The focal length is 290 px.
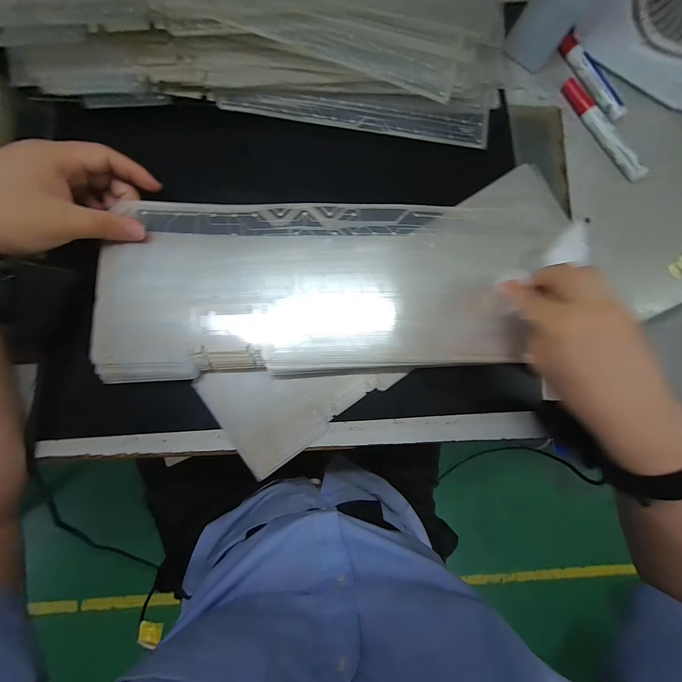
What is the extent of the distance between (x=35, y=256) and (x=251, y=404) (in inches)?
7.86

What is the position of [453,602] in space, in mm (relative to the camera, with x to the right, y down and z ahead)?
(99, 229, 252)

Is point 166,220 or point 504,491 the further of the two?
point 504,491

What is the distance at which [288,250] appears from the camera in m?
0.261

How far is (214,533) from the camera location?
40.6cm

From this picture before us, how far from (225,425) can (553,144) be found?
19.14 inches

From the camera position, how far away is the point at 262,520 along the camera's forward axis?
0.381m

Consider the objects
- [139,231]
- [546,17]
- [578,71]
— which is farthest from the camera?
[578,71]

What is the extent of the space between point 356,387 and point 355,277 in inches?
4.09

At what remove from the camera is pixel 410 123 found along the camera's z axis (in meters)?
0.300

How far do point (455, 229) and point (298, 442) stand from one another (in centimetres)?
25.4

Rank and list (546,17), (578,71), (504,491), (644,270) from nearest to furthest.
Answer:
(546,17), (578,71), (644,270), (504,491)

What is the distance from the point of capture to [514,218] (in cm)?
30.0

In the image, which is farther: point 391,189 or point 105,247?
point 391,189

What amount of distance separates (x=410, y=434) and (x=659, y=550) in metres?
0.220

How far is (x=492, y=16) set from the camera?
0.269 meters

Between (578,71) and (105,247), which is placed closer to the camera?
(105,247)

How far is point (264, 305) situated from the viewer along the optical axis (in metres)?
0.252

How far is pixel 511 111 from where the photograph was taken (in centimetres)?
33.9

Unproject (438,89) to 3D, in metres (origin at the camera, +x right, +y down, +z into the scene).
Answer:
(0.094, -0.242, 0.276)

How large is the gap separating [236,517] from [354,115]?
525 mm

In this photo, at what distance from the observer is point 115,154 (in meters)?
0.237

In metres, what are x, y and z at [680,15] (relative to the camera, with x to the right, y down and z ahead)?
(0.354, -0.339, 0.299)
